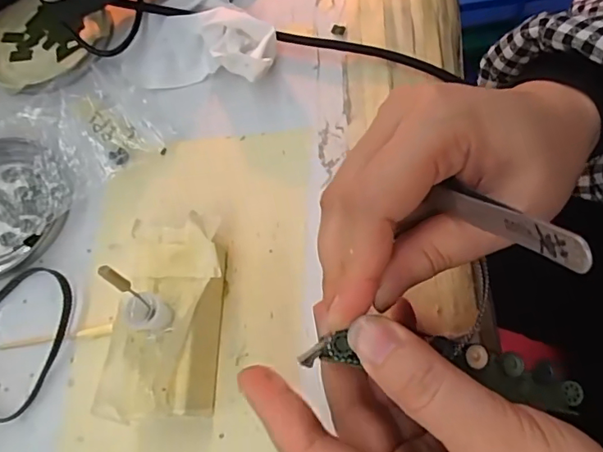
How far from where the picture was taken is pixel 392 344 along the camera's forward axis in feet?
0.565

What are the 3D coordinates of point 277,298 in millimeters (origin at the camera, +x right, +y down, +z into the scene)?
(-10, 34, 268)

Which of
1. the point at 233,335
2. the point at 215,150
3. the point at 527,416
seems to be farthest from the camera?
the point at 215,150

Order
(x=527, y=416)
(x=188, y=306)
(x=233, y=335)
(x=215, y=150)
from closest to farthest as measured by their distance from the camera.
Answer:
(x=527, y=416) < (x=188, y=306) < (x=233, y=335) < (x=215, y=150)

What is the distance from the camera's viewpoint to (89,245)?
0.967 ft

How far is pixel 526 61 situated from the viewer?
0.236 metres

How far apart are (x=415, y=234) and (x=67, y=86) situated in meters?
0.242

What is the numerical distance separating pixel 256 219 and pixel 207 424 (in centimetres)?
9.7

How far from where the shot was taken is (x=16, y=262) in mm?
300

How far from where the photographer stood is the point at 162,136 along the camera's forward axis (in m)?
0.303

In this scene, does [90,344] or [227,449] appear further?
[90,344]

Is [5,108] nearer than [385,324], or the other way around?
[385,324]

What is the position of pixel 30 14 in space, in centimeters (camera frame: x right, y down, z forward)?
(-17.0, -13.7, 35.2)

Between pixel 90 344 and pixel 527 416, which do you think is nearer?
pixel 527 416

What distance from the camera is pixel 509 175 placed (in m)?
0.179

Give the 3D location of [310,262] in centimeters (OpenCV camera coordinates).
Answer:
(0.6, 1.7, 26.9)

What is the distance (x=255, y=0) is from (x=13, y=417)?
253 mm

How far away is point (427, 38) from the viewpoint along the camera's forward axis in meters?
0.290

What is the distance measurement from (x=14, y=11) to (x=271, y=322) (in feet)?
0.857

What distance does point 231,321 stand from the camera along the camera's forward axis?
10.61 inches

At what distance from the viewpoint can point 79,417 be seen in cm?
27.2

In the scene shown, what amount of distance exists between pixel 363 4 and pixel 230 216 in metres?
0.147

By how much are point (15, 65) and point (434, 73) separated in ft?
0.846
